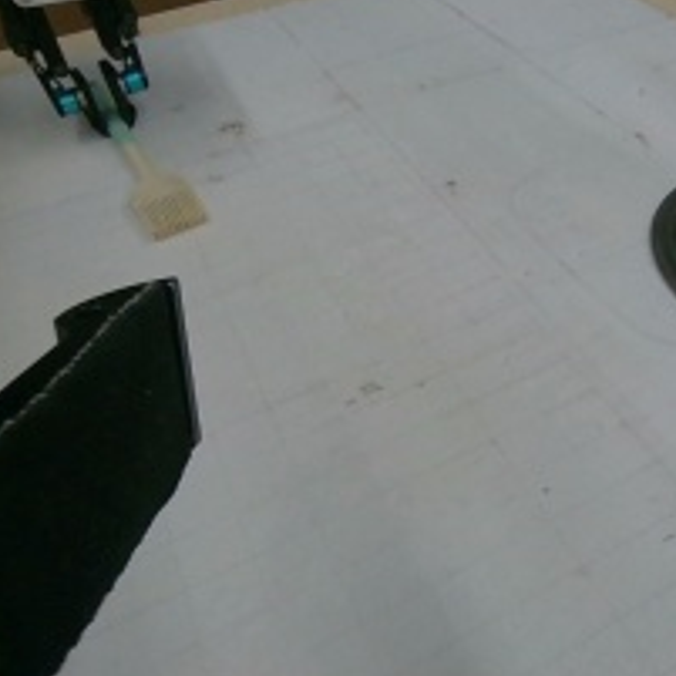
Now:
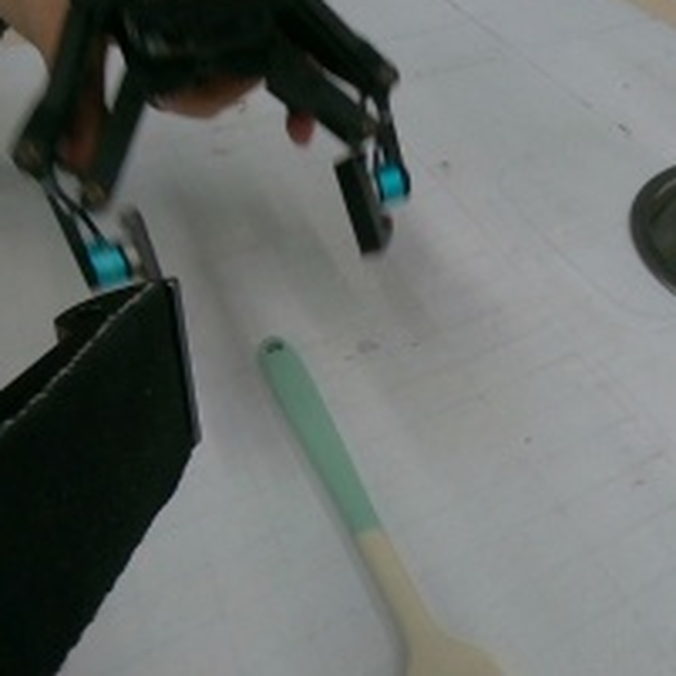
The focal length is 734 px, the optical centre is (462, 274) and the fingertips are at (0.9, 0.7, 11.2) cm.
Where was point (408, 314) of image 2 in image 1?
[413, 350]
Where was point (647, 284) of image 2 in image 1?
[671, 307]
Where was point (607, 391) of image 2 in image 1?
[631, 431]
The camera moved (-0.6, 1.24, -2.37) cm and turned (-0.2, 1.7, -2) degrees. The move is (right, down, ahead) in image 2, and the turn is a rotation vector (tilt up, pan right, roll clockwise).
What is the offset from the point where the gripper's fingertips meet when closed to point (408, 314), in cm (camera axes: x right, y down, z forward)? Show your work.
Match in image 1: (413, 350)
Lens distortion: small
Without the rotation = (413, 350) rotated by (0.2, -1.7, 2) degrees = (389, 345)
Parallax in y = 345 - 314 = 31 px
Pixels from centre = 345 - 274 = 71 px
Depth = (focal length × move down - pixels from centre × move ahead) / parallax = (734 × 1.24 - 71 × (-2.37)) / 31 = (910.16 - (-168.27)) / 31 = 1078.43 / 31 = 34.8 cm
Right of the camera = (x - centre x) × depth / focal length = (408 - 462) × 34.8 / 734 = -2.6 cm
Down from the camera = (y - centre y) × depth / focal length = (314 - 274) × 34.8 / 734 = 1.9 cm
Offset = (right, down, depth) - fingertips = (-2.6, 1.9, 34.8) - (0.9, 0.7, 11.2) = (-3.5, 1.2, 23.6) cm
Would the fingertips close on that exact spot? no
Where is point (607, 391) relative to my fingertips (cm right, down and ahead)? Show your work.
Match in image 1: (631, 431)
Lens distortion: small
Without the rotation = (631, 431) rotated by (0.2, -1.7, 2) degrees = (603, 433)
Parallax in y = 433 - 391 = 42 px
Pixels from centre = 433 - 274 = 159 px
Depth = (focal length × move down - pixels from centre × move ahead) / parallax = (734 × 1.24 - 159 × (-2.37)) / 42 = (910.16 - (-376.83)) / 42 = 1286.99 / 42 = 30.6 cm
Right of the camera = (x - centre x) × depth / focal length = (607 - 462) × 30.6 / 734 = 6.0 cm
Down from the camera = (y - centre y) × depth / focal length = (391 - 274) × 30.6 / 734 = 4.9 cm
Offset = (right, down, depth) - fingertips = (6.0, 4.9, 30.6) - (0.9, 0.7, 11.2) = (5.1, 4.2, 19.4) cm
Would the fingertips close on that exact spot? no
